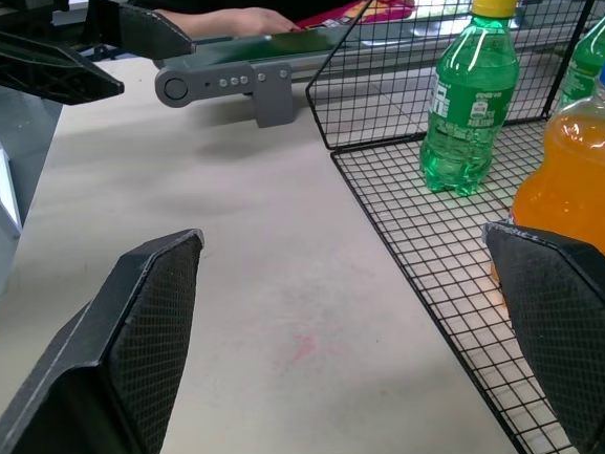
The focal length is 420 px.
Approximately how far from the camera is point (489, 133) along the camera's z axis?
32.8cm

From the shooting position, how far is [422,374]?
0.235 m

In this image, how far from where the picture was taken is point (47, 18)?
23.3 cm

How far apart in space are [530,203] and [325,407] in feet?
0.538

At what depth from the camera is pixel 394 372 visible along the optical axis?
0.776 feet

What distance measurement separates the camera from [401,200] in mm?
360

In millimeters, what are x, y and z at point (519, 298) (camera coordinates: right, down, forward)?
(46, 15, 87)

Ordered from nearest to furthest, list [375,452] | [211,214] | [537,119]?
[375,452] → [211,214] → [537,119]

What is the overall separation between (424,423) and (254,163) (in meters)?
0.284

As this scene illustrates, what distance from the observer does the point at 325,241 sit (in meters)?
0.324

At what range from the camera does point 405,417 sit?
0.217 m

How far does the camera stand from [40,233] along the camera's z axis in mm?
350

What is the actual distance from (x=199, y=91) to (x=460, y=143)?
0.878 feet

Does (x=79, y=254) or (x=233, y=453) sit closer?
(x=233, y=453)

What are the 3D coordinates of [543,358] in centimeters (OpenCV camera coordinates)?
(4.6, 2.5, 7.9)

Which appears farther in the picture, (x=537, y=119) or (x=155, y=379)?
(x=537, y=119)

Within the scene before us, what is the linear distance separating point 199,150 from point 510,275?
39.2 cm

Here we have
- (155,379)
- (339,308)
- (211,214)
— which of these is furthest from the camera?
(211,214)

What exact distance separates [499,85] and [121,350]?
32.1cm

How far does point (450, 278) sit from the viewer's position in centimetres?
28.9

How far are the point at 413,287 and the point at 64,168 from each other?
37.2cm

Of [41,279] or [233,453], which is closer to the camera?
[233,453]

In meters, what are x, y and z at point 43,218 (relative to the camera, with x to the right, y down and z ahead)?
(-0.230, -0.007, 0.365)
